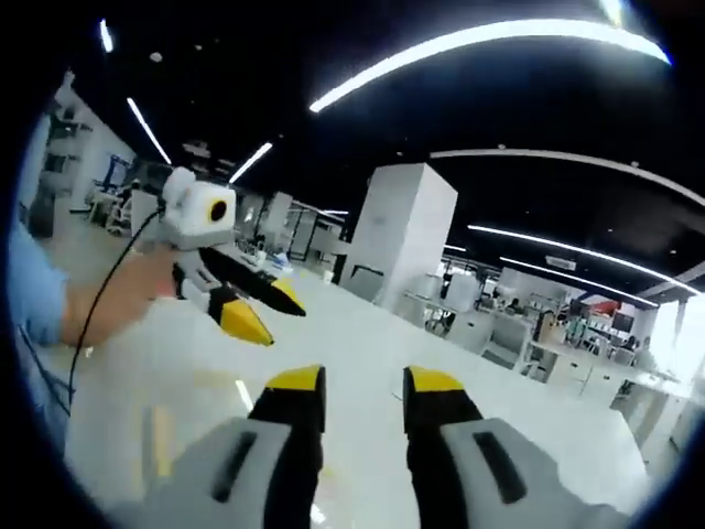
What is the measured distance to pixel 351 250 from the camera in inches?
148.92

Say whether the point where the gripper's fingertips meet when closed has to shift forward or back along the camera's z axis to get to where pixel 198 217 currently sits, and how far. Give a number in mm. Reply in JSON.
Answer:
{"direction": "forward", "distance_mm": 50}

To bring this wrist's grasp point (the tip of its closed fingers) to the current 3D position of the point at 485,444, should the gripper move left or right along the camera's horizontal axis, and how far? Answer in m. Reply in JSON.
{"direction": "right", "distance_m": 0.026}

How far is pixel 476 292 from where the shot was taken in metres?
2.361

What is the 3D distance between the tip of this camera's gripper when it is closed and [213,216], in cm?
20.9

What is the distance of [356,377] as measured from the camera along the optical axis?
18.24 inches

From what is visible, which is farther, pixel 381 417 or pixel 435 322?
pixel 435 322

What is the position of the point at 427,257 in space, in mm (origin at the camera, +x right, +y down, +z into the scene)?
(951, -162, 3471)

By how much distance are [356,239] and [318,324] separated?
3.107m

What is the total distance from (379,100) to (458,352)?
2.738 meters

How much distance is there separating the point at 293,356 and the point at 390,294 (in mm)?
2666

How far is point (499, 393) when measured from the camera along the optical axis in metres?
0.519

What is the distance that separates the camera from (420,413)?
75 millimetres

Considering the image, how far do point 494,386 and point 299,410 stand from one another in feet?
2.391

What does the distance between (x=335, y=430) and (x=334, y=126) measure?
3.609 metres

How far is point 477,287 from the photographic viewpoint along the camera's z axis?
7.760 feet

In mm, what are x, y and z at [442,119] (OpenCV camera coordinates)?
(907, -1762, 2244)

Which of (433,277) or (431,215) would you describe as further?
(431,215)

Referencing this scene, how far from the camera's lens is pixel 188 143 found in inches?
143.52

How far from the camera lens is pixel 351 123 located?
9.358ft

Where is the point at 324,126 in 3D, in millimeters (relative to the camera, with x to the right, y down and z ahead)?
(-630, -2160, 3028)

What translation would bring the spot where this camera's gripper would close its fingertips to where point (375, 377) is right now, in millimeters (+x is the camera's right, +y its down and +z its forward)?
(10, 194, 360)

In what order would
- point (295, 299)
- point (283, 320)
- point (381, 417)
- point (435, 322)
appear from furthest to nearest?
1. point (435, 322)
2. point (283, 320)
3. point (381, 417)
4. point (295, 299)

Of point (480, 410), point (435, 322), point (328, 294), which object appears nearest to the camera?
point (480, 410)

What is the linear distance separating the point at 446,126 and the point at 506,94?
3.109ft

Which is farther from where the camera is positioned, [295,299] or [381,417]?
[381,417]

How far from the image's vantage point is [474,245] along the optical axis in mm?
5322
